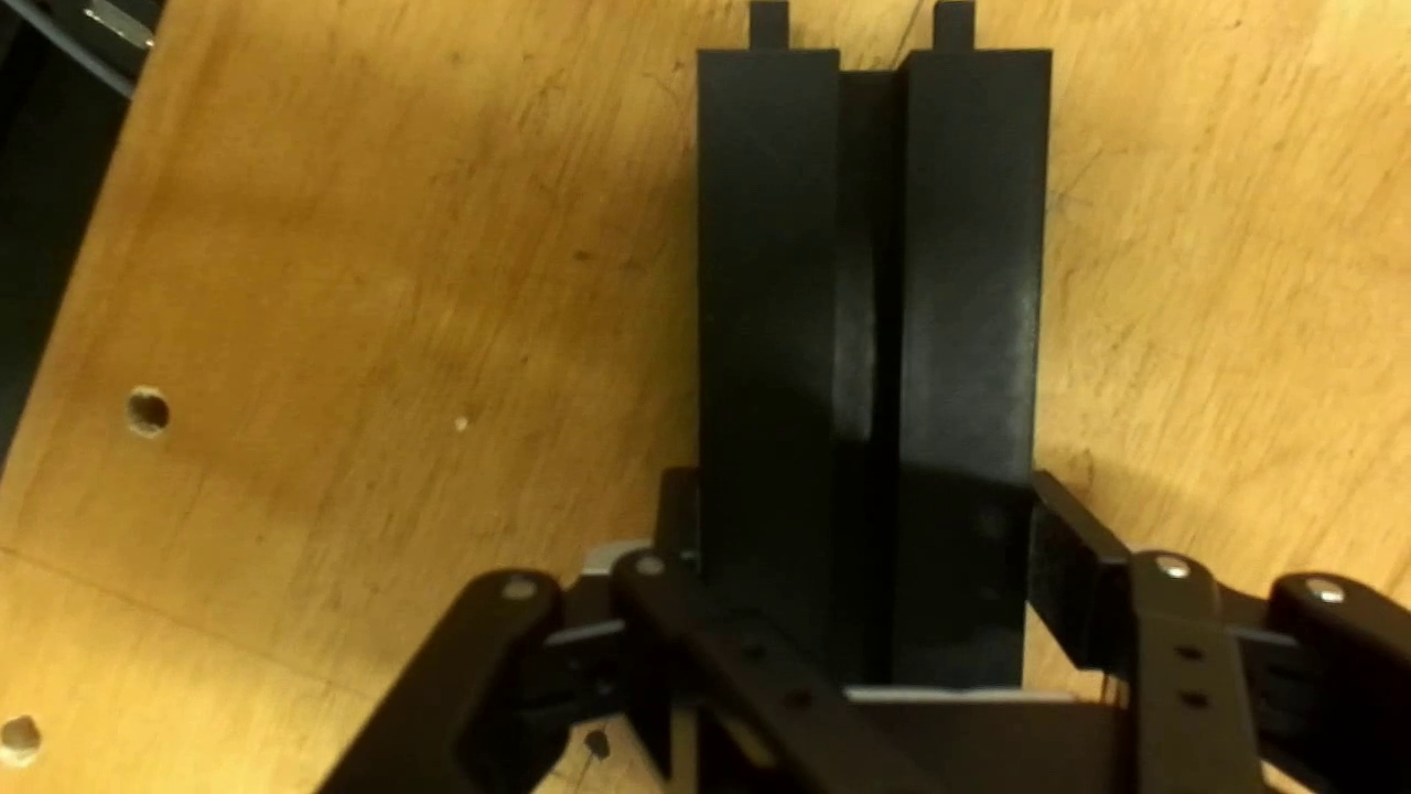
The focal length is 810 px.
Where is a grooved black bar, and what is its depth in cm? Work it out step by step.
Pixel: (977, 92)
Edge pixels: (902, 366), (1035, 369)
Span in pixels = sqrt((1035 - 902)^2 + (369 - 366)^2) = 133 px
Real span ≈ 2.5 cm
Depth = focal length * real span / span in pixels = 810 * 2.5 / 133 = 15.2 cm
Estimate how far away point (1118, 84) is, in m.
0.166
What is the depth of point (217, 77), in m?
0.169
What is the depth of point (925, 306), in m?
0.150
